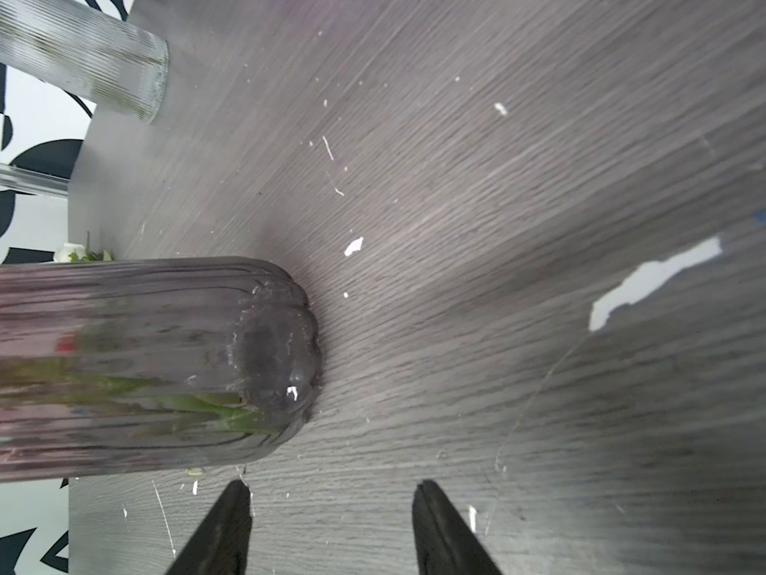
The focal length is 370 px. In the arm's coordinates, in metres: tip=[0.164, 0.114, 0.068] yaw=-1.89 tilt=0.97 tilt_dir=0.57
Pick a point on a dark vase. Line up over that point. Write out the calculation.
Dark vase: pixel (11, 372)
Where the gripper would land: (461, 441)
Error right in the picture ≈ -0.110 m
Error up in the picture ≈ 0.024 m
Picture right, in the arm's axes = (cos(yaw), sin(yaw)) = (cos(-1.89), sin(-1.89)) = (-0.314, -0.949)
Picture up, in the arm's axes = (-sin(yaw), cos(yaw)) = (0.949, -0.314)
Move = error right × picture right + error up × picture up = -0.110 × (-0.314, -0.949) + 0.024 × (0.949, -0.314) = (0.057, 0.097) m
Target = tip + move = (0.164, 0.114) + (0.057, 0.097) = (0.221, 0.211) m
Distance to move = √(0.057² + 0.097²) = 0.113 m
Lined up already (within 0.02 m)? 0.113 ≥ 0.02, so no
